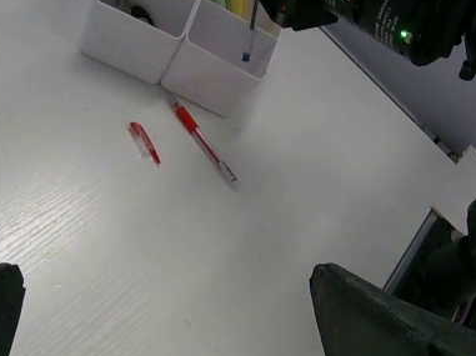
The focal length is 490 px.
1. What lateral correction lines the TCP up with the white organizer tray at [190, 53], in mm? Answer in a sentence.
In the left-right direction, the white organizer tray at [190, 53] is displaced from the claw by 13 mm right.
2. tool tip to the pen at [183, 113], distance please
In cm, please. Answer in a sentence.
Distance from the claw tips to the pen at [183, 113] is estimated at 39.8 cm.
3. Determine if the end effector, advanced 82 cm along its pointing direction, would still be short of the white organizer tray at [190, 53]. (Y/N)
N
